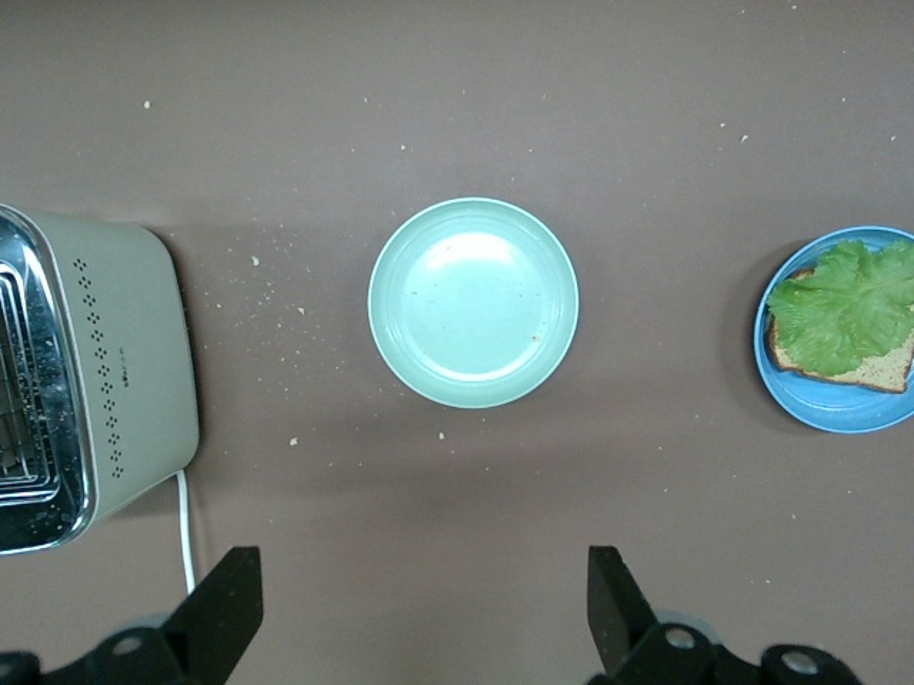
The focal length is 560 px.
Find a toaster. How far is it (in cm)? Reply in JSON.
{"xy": [100, 424], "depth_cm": 39.5}
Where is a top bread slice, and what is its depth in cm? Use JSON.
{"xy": [883, 371], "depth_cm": 52.0}
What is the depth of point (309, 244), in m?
0.534
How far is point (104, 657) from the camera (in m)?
0.100
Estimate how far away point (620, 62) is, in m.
0.509
